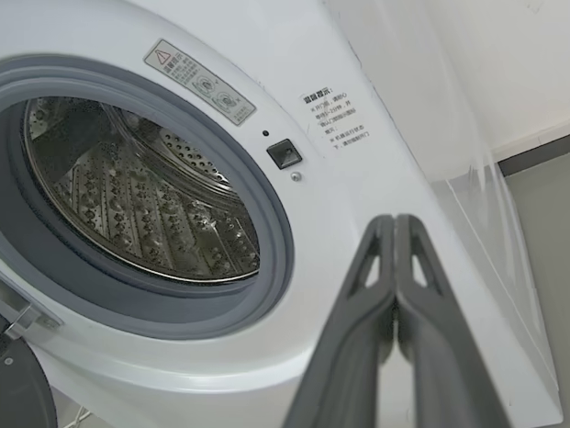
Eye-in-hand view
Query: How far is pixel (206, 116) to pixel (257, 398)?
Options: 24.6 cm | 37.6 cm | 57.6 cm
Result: 37.6 cm
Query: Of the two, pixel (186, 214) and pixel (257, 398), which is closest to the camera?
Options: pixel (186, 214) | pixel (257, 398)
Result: pixel (257, 398)
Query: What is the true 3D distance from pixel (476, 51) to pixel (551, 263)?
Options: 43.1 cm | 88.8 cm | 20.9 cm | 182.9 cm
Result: 43.1 cm
